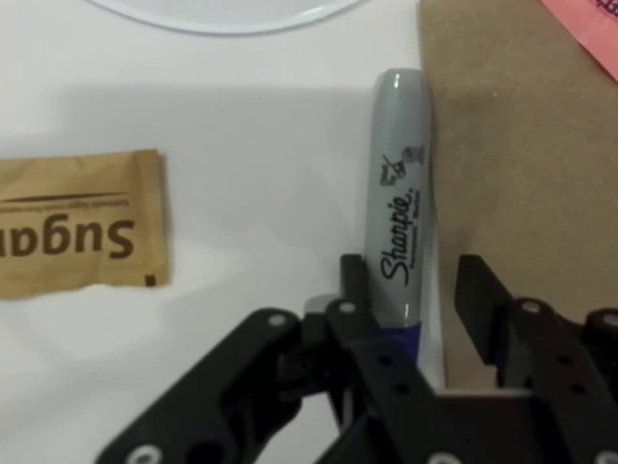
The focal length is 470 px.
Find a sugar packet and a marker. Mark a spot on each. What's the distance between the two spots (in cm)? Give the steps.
Sugar packet: at (70, 225), depth ~ 16.1 cm
Marker: at (399, 187), depth ~ 15.7 cm
Offset in the image plane ~ 11.2 cm
Depth offset = 16.1 - 15.7 = 0.4 cm
Straight-line distance = sqrt(offset in the image plane**2 + depth offset**2) = sqrt(11.2**2 + 0.4**2) = 11.2 cm
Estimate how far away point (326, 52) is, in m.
0.157
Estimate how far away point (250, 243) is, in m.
0.169
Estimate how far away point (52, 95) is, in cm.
15.3
